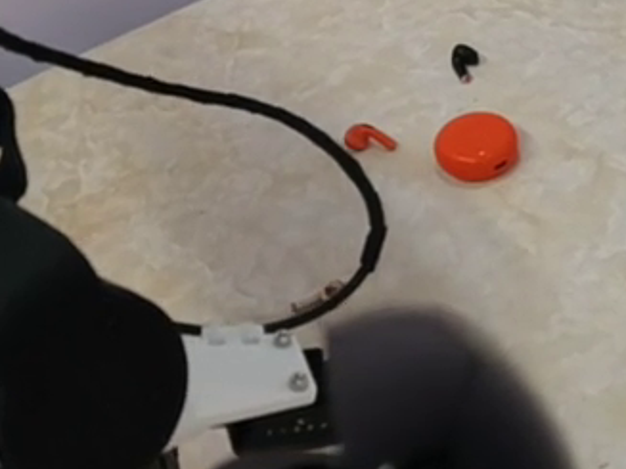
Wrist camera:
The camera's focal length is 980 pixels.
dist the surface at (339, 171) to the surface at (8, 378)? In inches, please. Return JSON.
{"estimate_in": 15.6}
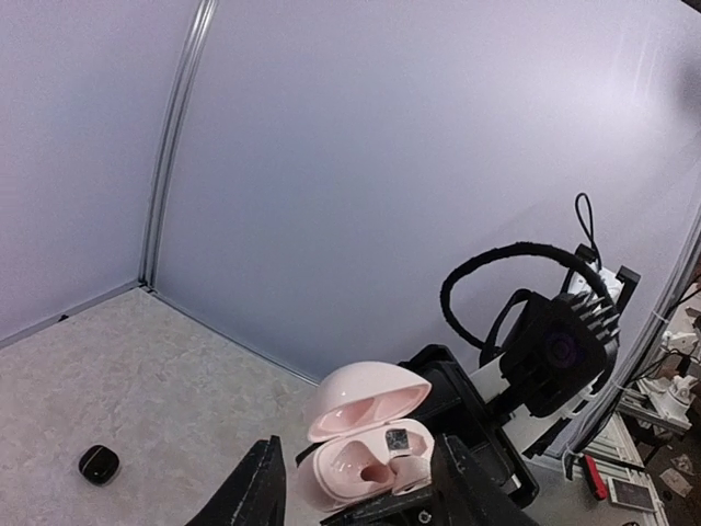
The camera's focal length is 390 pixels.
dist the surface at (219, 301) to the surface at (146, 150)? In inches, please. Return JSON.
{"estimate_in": 14.1}
